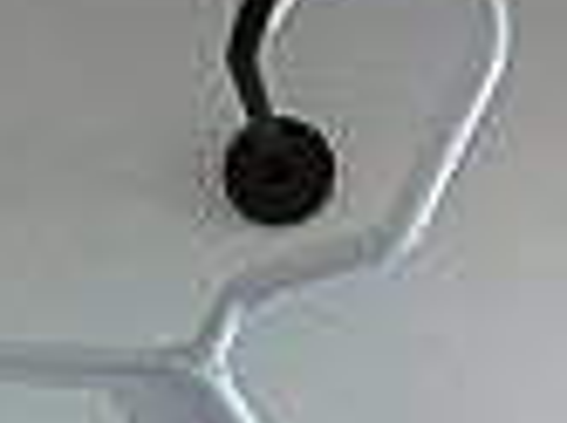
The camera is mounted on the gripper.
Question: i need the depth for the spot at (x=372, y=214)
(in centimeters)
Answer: 21.3

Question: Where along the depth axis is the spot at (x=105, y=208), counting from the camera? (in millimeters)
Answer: 226

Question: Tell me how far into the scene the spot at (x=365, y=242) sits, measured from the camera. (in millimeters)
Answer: 208

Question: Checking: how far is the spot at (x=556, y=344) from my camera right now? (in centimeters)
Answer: 19.3

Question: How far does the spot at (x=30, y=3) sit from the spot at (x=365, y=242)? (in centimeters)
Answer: 16.5

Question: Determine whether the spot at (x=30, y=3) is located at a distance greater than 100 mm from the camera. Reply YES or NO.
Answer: YES.

